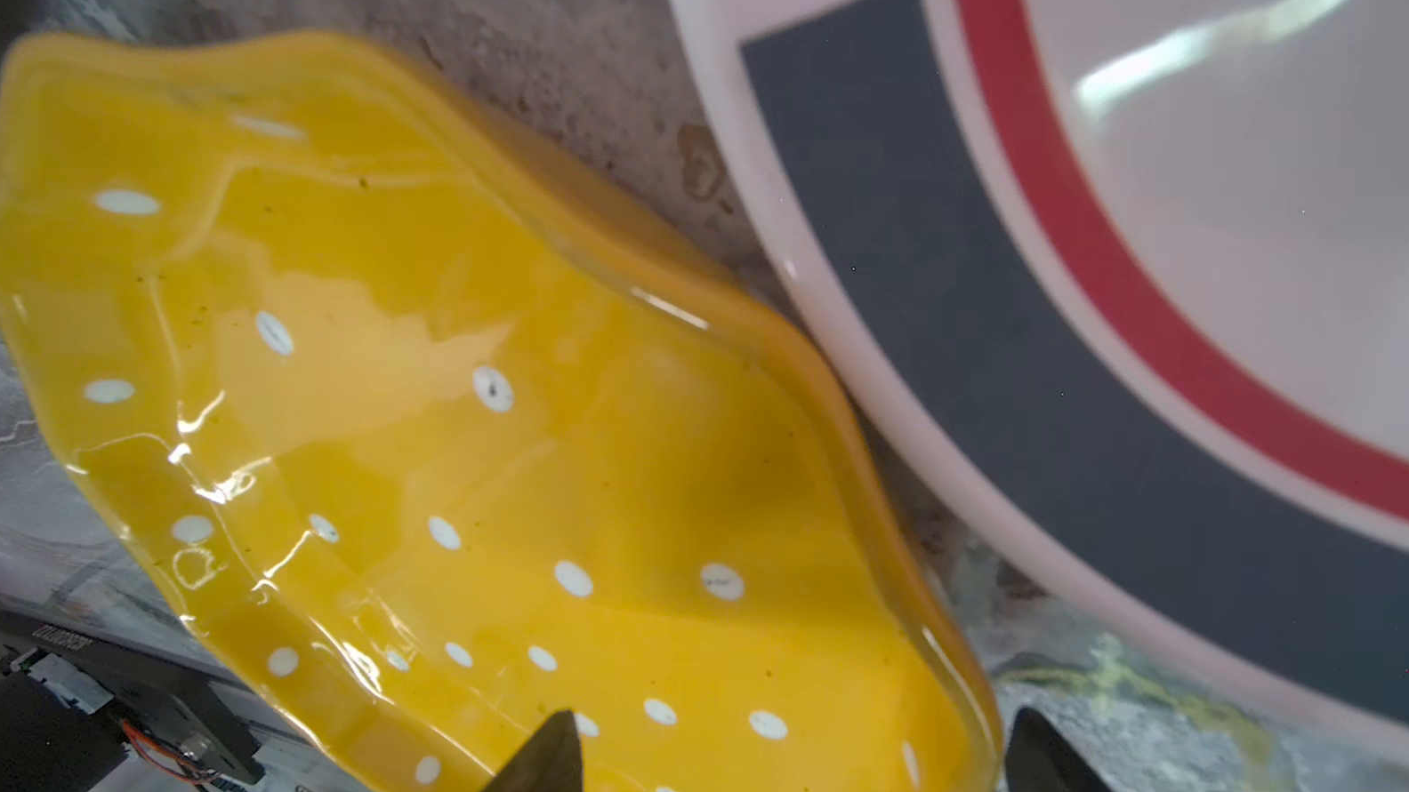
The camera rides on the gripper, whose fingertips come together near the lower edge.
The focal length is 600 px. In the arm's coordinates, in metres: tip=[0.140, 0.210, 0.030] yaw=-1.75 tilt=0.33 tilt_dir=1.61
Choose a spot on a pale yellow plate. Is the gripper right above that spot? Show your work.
Pale yellow plate: pixel (479, 474)
Going straight down, the gripper lands at: (813, 676)
Offset right in the picture ≈ -0.065 m
Offset up in the picture ≈ 0.025 m
Picture right, in the arm's axes = (cos(yaw), sin(yaw)) = (cos(-1.75), sin(-1.75)) = (-0.178, -0.984)
Picture up, in the arm's axes = (-sin(yaw), cos(yaw)) = (0.984, -0.178)
Move = offset right × picture right + offset up × picture up = -0.065 × (-0.178, -0.984) + 0.025 × (0.984, -0.178) = (0.036, 0.060) m
New position = tip + move = (0.140, 0.210) + (0.036, 0.060) = (0.176, 0.270) m
Distance to move = √(0.036² + 0.060²) = 0.070 m
Lined up (within 0.02 m)? 0.070 ≥ 0.02, so no
